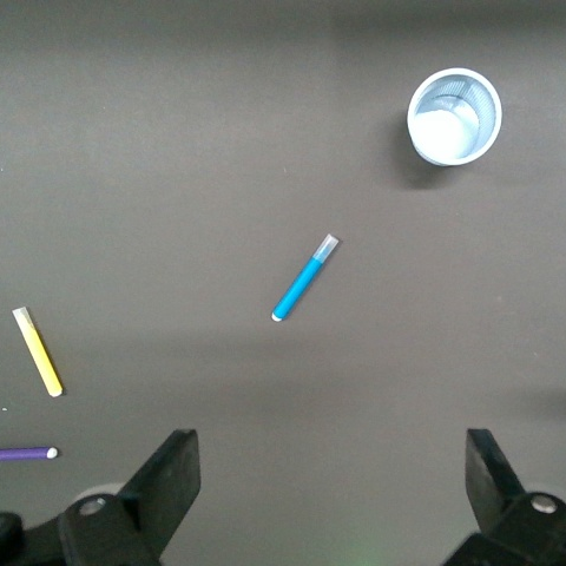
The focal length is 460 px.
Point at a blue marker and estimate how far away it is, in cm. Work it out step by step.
Pixel: (320, 256)
Edges: (274, 320), (334, 237)
Apparent size = √((334 − 274)² + (320 − 237)²) = 102 px
Actual size ≈ 13.2 cm
Depth = focal length × actual size ÷ apparent size = 460 × 13.2 ÷ 102 = 59.5 cm
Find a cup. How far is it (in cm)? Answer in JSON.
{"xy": [456, 109], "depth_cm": 50.5}
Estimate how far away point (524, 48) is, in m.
0.51
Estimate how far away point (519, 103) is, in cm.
52.2
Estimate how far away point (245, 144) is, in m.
0.56
